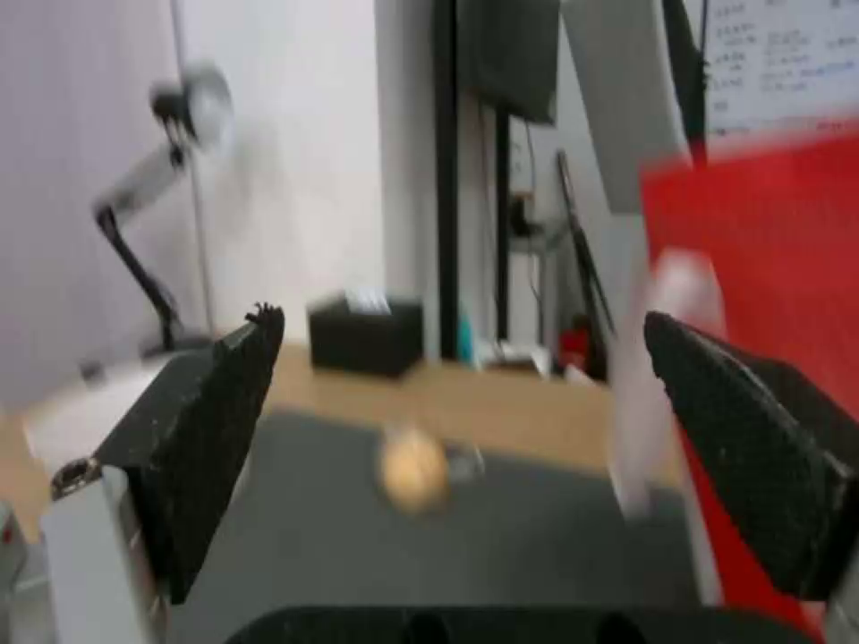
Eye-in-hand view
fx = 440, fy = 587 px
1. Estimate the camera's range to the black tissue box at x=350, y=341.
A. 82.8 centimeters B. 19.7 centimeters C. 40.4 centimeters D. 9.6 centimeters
A. 82.8 centimeters
